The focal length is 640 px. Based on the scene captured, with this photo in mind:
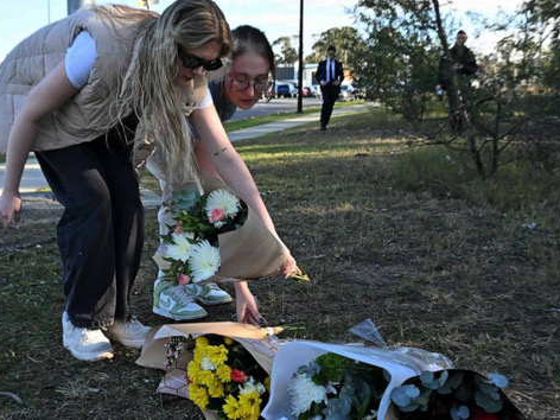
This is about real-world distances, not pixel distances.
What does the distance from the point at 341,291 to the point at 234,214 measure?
1.31m

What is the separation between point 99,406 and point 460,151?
461 centimetres

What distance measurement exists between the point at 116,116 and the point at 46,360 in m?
1.04

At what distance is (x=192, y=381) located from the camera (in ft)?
6.95

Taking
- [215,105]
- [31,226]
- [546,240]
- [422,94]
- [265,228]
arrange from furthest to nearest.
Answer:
[422,94], [31,226], [546,240], [215,105], [265,228]

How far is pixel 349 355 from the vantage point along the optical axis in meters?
1.75

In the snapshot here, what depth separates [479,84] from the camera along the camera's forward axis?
214 inches

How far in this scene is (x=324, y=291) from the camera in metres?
3.32

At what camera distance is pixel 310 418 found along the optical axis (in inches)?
72.2

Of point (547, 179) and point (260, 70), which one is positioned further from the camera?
point (547, 179)

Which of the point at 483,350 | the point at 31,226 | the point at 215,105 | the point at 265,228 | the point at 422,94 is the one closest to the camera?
the point at 265,228

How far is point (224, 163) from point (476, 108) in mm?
3478

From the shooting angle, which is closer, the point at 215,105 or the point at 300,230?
the point at 215,105

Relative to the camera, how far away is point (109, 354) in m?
2.61

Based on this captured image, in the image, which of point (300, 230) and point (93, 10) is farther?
point (300, 230)

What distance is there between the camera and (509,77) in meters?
5.33

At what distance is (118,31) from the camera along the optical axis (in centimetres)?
231

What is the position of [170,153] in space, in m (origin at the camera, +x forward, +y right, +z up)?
(2.38, -0.40, 0.21)

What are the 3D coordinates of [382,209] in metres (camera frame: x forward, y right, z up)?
(5.18, 0.83, 0.00)

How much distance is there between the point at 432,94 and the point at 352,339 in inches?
142

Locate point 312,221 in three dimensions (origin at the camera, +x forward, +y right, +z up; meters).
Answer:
(4.83, 0.25, -0.08)

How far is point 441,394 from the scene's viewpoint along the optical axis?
5.29 ft

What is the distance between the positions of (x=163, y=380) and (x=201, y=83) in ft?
3.73
